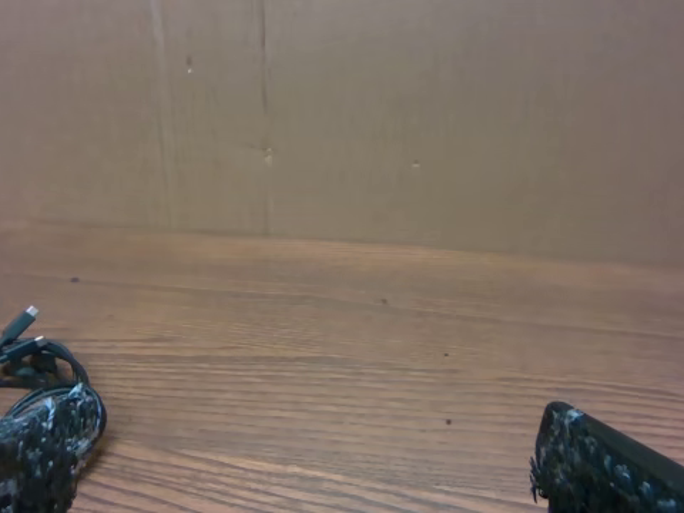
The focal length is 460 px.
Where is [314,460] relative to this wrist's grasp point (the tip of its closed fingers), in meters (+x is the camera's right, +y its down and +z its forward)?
(-0.013, 0.103, 0.215)

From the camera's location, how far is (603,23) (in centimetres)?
51.4

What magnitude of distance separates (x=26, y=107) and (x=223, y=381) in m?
0.527

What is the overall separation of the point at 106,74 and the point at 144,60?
0.061 meters

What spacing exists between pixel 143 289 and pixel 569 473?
50.0cm

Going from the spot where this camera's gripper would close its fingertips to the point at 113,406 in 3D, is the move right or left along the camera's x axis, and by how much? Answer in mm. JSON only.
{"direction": "left", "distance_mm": 171}

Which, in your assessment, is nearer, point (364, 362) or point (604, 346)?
point (364, 362)

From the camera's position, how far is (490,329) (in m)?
0.456

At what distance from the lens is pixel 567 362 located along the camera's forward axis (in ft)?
1.358

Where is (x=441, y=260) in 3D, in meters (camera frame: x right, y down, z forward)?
(0.125, 0.004, 0.597)

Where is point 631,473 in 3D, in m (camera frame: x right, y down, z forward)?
(0.043, 0.032, 0.071)

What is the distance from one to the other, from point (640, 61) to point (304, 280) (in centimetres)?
44.5

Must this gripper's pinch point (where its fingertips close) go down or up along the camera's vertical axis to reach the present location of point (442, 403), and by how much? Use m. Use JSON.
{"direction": "down", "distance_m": 0.080}

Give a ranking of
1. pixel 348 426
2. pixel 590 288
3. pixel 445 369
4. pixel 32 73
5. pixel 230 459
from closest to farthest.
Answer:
pixel 230 459 → pixel 348 426 → pixel 445 369 → pixel 590 288 → pixel 32 73

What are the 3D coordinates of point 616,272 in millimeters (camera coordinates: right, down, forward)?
(331, 20, 577)

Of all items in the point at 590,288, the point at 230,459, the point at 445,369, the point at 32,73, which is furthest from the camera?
the point at 32,73

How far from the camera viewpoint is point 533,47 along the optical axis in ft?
1.739

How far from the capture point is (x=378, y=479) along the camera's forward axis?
0.300 m

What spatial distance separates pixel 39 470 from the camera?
0.077 meters

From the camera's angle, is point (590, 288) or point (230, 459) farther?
point (590, 288)

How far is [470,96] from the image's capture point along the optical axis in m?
0.556

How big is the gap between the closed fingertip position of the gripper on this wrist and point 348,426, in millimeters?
260

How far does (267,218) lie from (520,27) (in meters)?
0.385

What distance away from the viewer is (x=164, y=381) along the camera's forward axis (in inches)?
14.73

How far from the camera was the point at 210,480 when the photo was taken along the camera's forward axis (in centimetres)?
29.3

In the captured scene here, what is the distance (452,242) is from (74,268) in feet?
1.591
